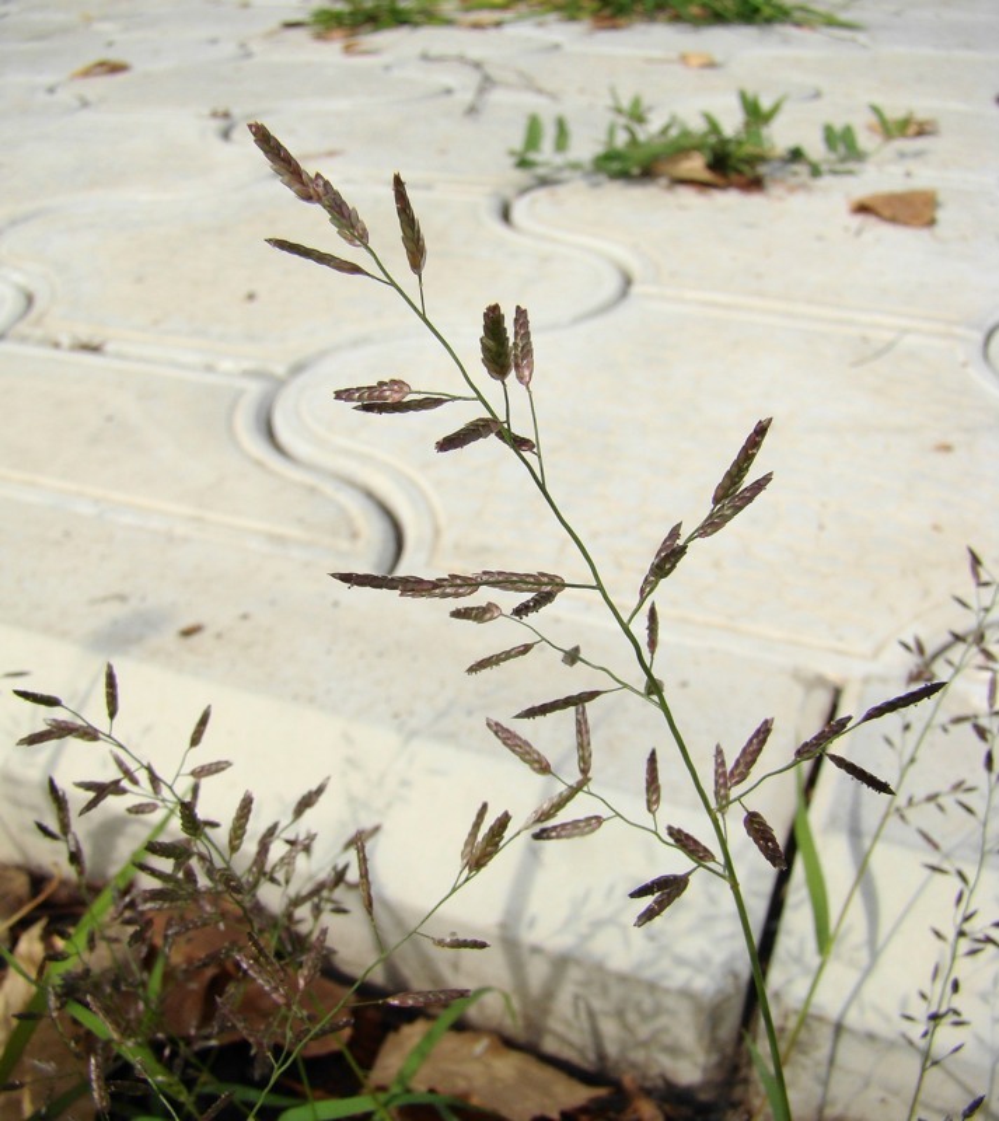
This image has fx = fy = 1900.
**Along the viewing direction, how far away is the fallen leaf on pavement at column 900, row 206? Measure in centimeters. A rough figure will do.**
80

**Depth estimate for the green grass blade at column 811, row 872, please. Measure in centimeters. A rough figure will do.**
46

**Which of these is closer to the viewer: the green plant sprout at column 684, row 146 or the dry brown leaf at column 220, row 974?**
dry brown leaf

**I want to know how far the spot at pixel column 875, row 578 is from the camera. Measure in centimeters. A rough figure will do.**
56

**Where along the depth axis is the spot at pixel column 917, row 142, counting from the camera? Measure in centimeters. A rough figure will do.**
90

